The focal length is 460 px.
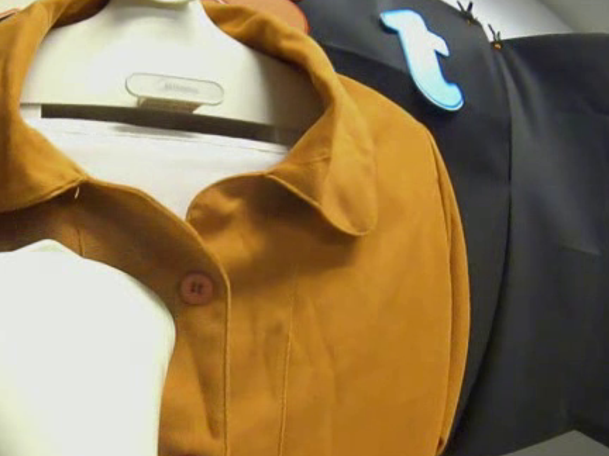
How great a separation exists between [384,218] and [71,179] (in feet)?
0.543

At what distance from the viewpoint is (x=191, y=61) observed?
0.221 metres

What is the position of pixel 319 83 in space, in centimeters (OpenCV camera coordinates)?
(1.5, -8.5, 23.4)

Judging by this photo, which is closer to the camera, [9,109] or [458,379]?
[9,109]

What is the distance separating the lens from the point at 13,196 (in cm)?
15.2

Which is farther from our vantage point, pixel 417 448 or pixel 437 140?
pixel 437 140

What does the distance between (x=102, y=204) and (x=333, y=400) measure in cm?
15.8

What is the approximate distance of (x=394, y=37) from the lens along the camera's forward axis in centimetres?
87.6

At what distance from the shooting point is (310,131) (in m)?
0.225

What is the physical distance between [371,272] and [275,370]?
3.16 inches

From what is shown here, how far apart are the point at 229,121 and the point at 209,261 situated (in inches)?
3.34

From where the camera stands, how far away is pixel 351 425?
23.1 centimetres

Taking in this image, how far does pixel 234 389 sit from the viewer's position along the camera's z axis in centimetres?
19.6

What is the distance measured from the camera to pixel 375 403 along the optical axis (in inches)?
9.53

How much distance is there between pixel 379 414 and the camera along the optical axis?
0.243 m

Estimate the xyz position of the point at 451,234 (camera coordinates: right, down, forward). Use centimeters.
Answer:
(10.3, -0.1, 30.8)

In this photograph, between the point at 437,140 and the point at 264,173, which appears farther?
the point at 437,140
